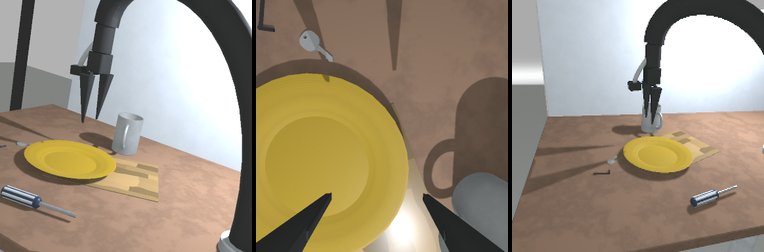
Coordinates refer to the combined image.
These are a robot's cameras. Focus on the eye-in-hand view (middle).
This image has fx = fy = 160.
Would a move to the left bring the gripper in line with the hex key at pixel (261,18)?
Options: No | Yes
Yes
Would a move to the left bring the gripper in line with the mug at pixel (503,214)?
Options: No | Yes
No
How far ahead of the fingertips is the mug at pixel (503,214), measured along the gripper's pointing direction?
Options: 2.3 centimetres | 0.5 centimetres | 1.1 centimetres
2.3 centimetres
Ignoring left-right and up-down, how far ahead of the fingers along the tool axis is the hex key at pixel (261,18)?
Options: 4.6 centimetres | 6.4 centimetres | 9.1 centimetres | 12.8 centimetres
9.1 centimetres
